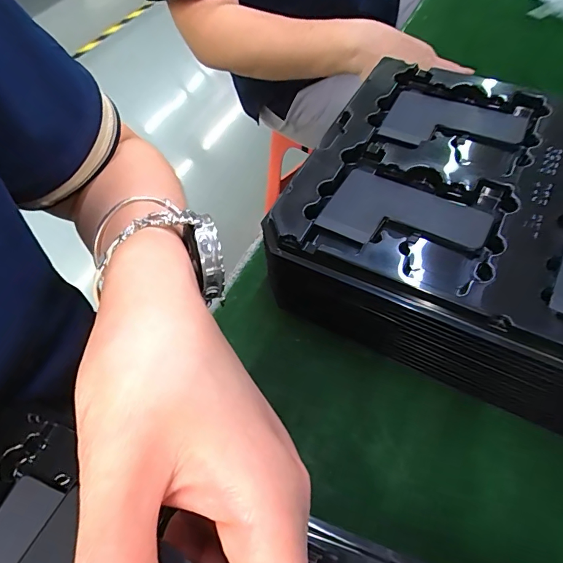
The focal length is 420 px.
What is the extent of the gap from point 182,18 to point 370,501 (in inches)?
22.55

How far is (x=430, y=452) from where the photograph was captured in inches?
10.00

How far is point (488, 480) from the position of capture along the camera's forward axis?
24.5 centimetres

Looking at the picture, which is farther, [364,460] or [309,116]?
[309,116]

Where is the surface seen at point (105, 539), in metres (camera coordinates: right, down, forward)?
(-0.042, 0.061, 0.099)

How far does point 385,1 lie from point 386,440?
77.2cm

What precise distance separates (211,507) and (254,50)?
537 millimetres

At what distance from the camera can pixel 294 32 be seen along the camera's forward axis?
0.48 m

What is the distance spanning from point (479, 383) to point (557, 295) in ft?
0.23

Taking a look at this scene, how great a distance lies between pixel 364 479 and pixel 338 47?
16.36 inches

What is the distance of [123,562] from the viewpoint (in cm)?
9.8

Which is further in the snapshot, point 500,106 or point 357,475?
point 500,106

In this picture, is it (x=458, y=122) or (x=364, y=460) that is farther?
(x=458, y=122)

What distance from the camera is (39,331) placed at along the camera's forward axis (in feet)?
0.88

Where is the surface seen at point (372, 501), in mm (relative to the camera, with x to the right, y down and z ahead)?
(53, 128, 244)

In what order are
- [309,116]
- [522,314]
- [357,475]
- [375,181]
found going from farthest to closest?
[309,116]
[375,181]
[357,475]
[522,314]

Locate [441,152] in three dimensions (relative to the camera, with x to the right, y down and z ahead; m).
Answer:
(0.108, -0.087, 0.283)

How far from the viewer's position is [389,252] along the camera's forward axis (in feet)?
0.78

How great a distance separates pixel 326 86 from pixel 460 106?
413 mm

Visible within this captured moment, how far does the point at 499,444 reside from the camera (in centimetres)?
25.3

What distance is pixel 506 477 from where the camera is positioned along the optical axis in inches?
9.67

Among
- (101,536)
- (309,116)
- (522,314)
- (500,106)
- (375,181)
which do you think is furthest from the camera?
(309,116)

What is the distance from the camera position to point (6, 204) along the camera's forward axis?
0.692 feet
